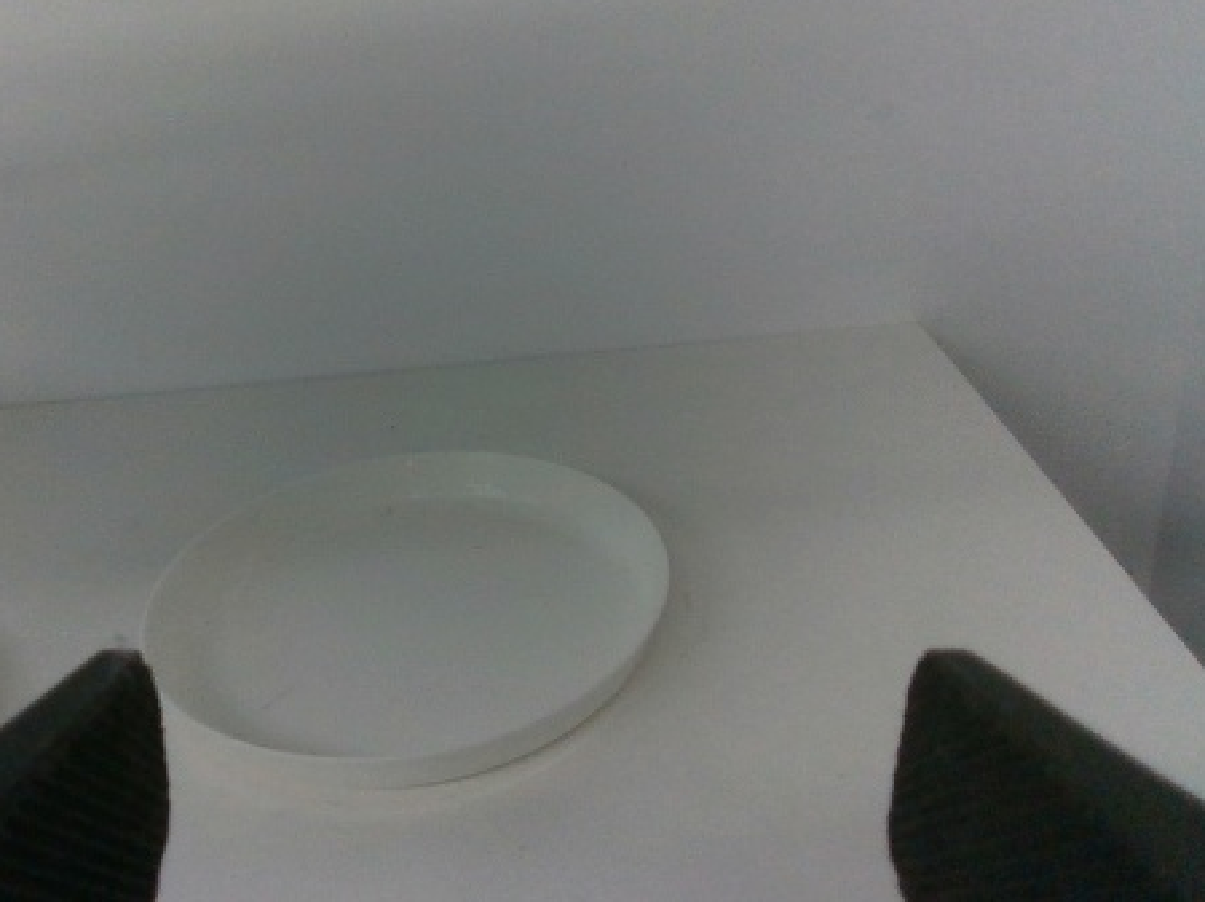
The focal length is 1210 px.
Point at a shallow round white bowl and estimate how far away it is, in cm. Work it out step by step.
Pixel: (411, 603)
Edges: (142, 648), (667, 595)
Size in the image = √((667 − 142)² + (648 − 595)²) = 528 px
Real size ≈ 18.3 cm
Distance from the camera = focal length × real size / size in the image = 1210 × 18.3 / 528 = 41.9 cm
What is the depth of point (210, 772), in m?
0.381
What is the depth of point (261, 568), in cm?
48.4
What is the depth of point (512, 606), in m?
0.443
